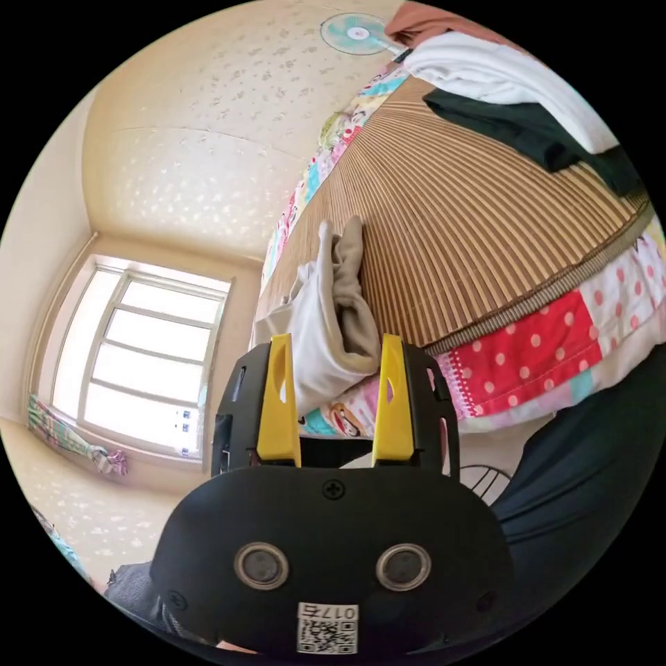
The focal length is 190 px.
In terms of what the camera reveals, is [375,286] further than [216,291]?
No

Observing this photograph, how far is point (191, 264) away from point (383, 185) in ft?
7.437

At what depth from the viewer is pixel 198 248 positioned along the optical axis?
1702 mm

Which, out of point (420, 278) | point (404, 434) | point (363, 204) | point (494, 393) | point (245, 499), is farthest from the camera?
point (363, 204)

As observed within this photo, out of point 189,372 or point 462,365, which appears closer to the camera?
point 462,365

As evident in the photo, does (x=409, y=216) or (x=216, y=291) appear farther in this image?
(x=216, y=291)

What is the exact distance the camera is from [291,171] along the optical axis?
1.115 m

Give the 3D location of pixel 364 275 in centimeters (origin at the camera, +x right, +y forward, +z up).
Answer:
(4.1, 26.1, 9.3)

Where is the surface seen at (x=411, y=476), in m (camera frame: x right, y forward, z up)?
(0.023, 0.047, -0.039)

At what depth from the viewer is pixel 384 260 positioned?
227mm

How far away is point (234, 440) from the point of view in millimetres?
61

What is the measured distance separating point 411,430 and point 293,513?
0.161 feet

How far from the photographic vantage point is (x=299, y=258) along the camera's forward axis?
63.3 centimetres

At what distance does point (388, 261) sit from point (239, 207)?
1806mm

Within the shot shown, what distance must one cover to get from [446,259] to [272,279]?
108.1 centimetres

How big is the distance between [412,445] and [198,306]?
2.369 metres

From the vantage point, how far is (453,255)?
0.145m

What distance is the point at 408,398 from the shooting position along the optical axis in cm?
7.7

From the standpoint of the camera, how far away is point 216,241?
166.9 cm

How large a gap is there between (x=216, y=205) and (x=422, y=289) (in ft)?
6.451

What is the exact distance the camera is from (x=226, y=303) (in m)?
1.784

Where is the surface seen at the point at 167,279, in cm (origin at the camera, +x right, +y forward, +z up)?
(-187.3, 164.4, 70.0)

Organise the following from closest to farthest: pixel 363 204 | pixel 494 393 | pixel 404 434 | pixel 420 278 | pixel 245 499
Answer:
1. pixel 245 499
2. pixel 404 434
3. pixel 494 393
4. pixel 420 278
5. pixel 363 204
